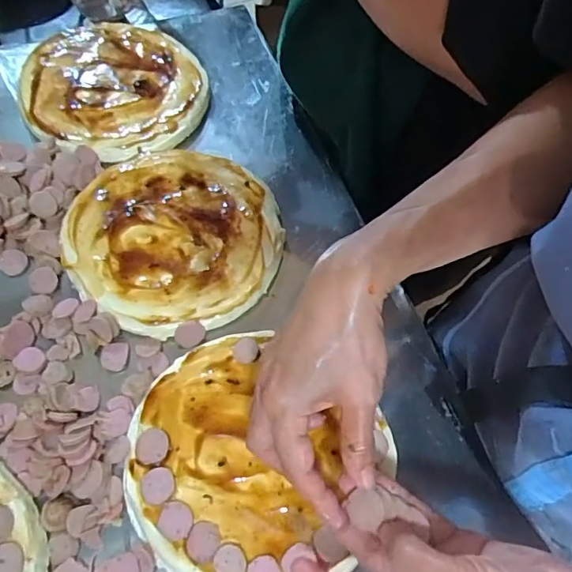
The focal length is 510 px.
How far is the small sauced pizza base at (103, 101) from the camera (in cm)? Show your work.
Endpoints: (18, 92), (209, 92)
True span ≈ 21.1 cm
Apparent span = 209 − 18 = 191 px
Distance = focal length × true span / apparent span = 510 × 21.1 / 191 = 56.3 cm
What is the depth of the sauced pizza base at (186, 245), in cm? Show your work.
Endpoints: (60, 242), (286, 242)
True span ≈ 21.2 cm
Apparent span = 286 − 60 = 226 px
Distance = focal length × true span / apparent span = 510 × 21.2 / 226 = 47.8 cm
